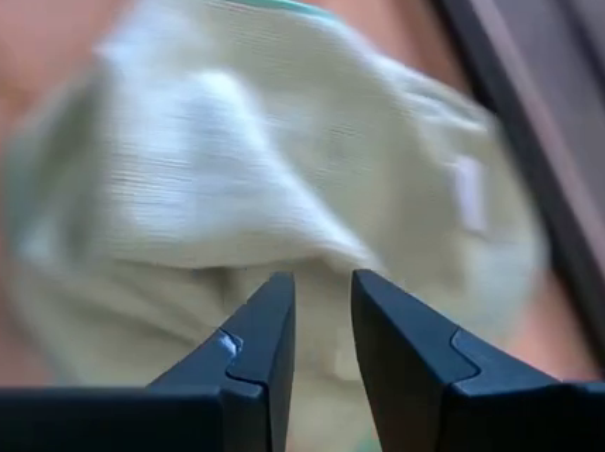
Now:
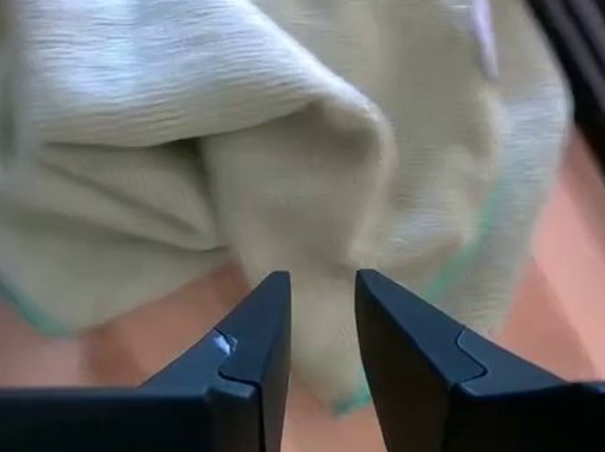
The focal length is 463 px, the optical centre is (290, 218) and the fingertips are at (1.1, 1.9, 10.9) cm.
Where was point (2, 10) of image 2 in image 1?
[85, 144]
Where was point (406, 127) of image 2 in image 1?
[397, 264]
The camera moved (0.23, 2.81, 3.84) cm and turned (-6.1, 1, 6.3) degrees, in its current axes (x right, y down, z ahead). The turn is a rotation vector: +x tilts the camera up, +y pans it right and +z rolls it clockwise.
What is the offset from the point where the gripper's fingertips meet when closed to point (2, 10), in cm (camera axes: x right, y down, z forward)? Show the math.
Match in image 1: (85, 144)
Lens distortion: small
With the camera's turn undone = (85, 144) rotated by (6.1, -1, -6.3) degrees = (61, 116)
Shift in y = 116 - 10 = 106 px
Pixels from centre = 116 - 218 = -102 px
Depth = (focal length * move down - pixels from centre * move ahead) / shift = (463 * 2.81 - (-102) * 3.84) / 106 = (1301.03 - (-391.68)) / 106 = 1692.71 / 106 = 16.0 cm
Right of the camera ≈ -10.2 cm
Down from the camera ≈ -7.3 cm
Offset = (right, down, depth) - fingertips = (-10.2, -7.3, 16.0) - (1.1, 1.9, 10.9) = (-11.3, -9.2, 5.1) cm
Between the fingers? no
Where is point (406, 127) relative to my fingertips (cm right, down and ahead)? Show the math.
Match in image 1: (397, 264)
Lens distortion: small
With the camera's turn undone = (397, 264) rotated by (6.1, -1, -6.3) degrees = (390, 203)
Shift in y = 203 - 127 = 76 px
Pixels from centre = 203 - 218 = -15 px
Depth = (focal length * move down - pixels from centre * move ahead) / shift = (463 * 2.81 - (-15) * 3.84) / 76 = (1301.03 - (-57.6)) / 76 = 1358.63 / 76 = 17.9 cm
Right of the camera = (x - centre x) * depth / focal length = (406 - 290) * 17.9 / 463 = 4.5 cm
Down from the camera = (y - centre y) * depth / focal length = (127 - 218) * 17.9 / 463 = -3.5 cm
Offset = (right, down, depth) - fingertips = (4.5, -3.5, 17.9) - (1.1, 1.9, 10.9) = (3.4, -5.4, 7.0) cm
Between the fingers? no
